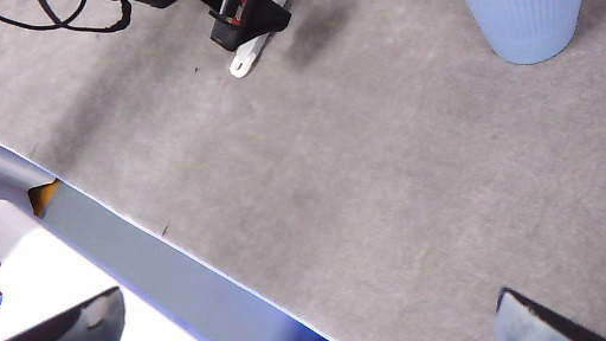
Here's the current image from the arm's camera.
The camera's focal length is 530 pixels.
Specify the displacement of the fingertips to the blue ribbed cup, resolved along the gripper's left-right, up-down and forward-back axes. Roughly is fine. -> right 0.11 m, up 0.07 m and forward 0.20 m
